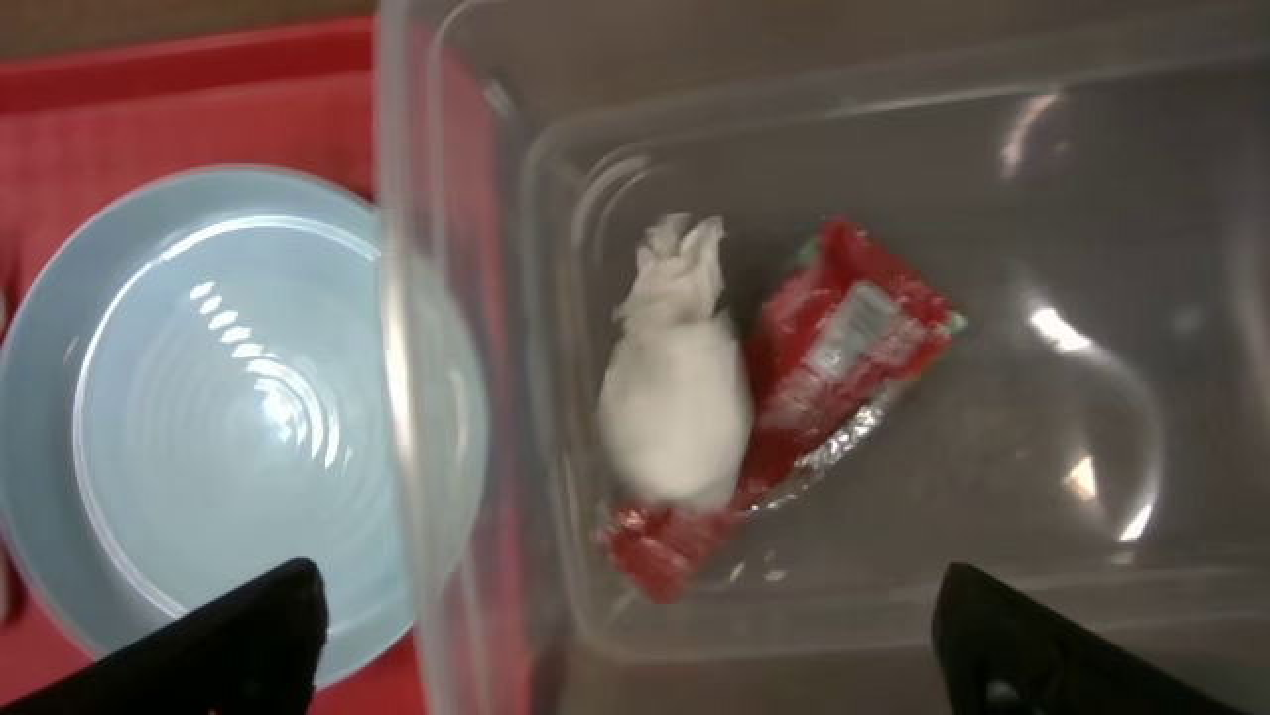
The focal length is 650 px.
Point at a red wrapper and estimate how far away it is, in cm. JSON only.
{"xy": [854, 330], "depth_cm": 20.6}
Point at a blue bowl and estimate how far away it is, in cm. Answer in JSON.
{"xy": [195, 465], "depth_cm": 23.7}
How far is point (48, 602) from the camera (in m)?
0.23
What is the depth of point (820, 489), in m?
0.22
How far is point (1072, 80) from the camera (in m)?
0.21
